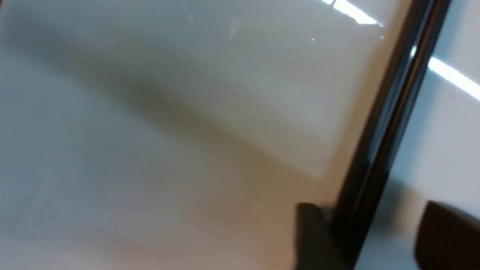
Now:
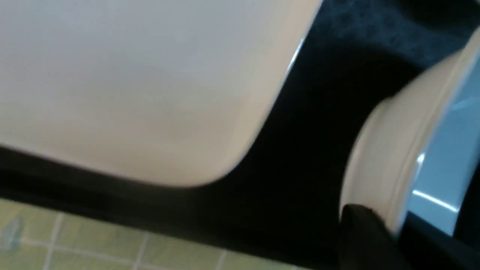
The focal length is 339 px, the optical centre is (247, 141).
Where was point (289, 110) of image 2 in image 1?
out of view
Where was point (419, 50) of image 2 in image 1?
out of view
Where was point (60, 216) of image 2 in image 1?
out of view
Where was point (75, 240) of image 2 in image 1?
out of view
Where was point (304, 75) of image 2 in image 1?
out of view
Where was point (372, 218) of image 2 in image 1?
on the gripper
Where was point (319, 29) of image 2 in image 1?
out of view
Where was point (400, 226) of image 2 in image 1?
on the gripper
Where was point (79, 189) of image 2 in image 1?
out of view
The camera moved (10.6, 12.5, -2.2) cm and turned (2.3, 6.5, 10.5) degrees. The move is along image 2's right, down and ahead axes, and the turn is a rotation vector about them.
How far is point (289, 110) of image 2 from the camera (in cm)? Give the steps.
Same point in image 1: out of view, so can't triangulate
Estimated depth ≈ 19.0 cm
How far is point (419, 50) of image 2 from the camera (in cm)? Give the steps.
Same point in image 1: out of view, so can't triangulate
Estimated depth ≈ 18.9 cm
